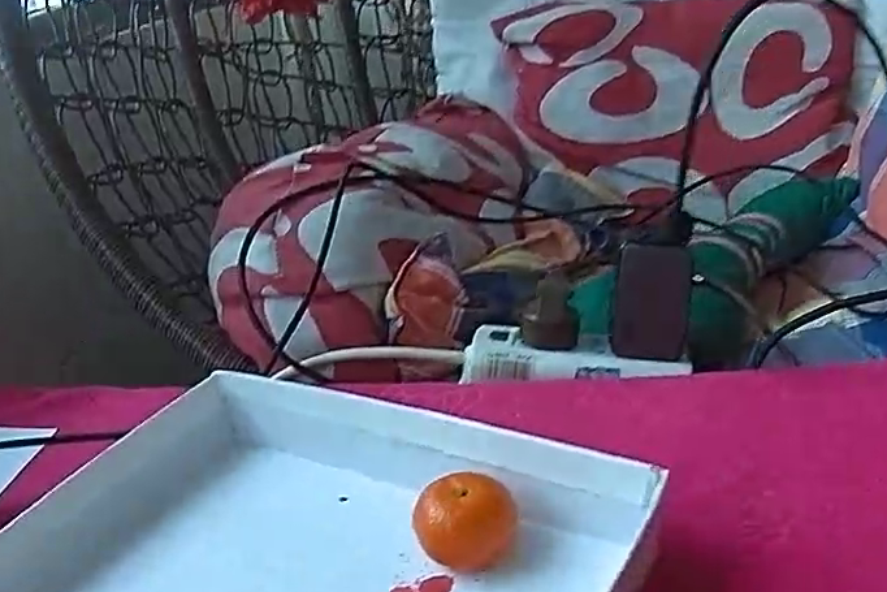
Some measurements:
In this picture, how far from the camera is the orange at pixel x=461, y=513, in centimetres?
30 cm.
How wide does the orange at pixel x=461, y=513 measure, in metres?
0.04 m.
